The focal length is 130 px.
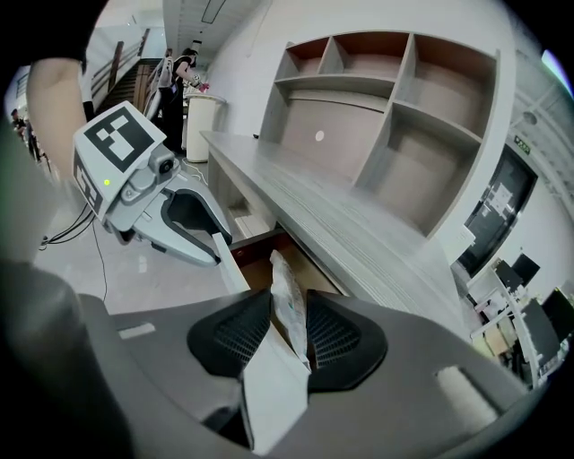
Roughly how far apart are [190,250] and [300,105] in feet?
2.732

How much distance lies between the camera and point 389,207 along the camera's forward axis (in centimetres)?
33.3

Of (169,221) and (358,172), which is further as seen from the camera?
(358,172)

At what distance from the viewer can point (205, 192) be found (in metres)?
0.168

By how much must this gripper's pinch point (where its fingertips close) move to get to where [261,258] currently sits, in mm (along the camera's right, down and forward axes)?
(-39, 8, 132)

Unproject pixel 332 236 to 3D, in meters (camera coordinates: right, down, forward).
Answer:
(0.044, 0.011, 0.127)

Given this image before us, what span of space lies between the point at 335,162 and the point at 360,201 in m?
0.351

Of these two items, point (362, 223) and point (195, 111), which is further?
point (195, 111)

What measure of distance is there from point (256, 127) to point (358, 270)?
1216 millimetres

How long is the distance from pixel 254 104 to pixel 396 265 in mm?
1390

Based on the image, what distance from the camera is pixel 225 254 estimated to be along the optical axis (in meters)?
0.146

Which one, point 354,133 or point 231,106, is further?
point 231,106

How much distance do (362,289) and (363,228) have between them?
10.0 cm

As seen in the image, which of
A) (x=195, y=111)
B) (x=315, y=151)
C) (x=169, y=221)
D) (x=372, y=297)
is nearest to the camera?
(x=372, y=297)

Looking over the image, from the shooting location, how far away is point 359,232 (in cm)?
15.0

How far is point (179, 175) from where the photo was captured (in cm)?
13.9

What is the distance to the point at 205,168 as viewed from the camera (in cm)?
125.2

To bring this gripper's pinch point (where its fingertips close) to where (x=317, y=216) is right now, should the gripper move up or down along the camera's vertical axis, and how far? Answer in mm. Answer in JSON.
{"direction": "up", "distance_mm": 63}

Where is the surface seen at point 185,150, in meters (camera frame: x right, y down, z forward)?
(-1.544, -1.142, 1.619)

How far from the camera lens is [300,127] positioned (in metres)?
0.624

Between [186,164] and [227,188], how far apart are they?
3.355ft

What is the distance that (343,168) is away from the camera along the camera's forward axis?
0.516 meters

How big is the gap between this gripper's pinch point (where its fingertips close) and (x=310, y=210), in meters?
0.094

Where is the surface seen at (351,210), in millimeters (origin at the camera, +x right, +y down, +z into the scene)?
(101, -24, 201)

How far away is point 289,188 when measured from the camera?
0.636 ft

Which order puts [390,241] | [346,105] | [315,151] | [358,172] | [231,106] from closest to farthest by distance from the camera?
[390,241], [358,172], [346,105], [315,151], [231,106]

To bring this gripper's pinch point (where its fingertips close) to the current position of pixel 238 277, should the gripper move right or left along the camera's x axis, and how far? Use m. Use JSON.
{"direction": "left", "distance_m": 0.042}
